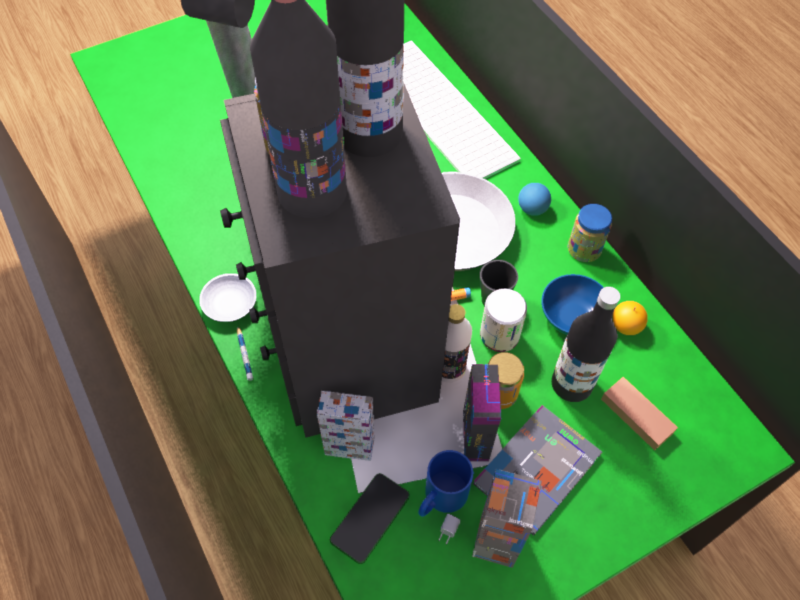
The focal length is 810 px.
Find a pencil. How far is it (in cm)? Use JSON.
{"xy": [244, 355], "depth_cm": 148.8}
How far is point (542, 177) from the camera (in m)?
1.729
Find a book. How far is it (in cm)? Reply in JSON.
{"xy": [544, 460], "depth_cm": 138.1}
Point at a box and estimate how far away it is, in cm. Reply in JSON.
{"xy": [507, 518], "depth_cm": 112.2}
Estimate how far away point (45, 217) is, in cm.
193.0
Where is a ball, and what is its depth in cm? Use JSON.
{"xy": [534, 199], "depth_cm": 162.3}
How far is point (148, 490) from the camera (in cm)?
141.6
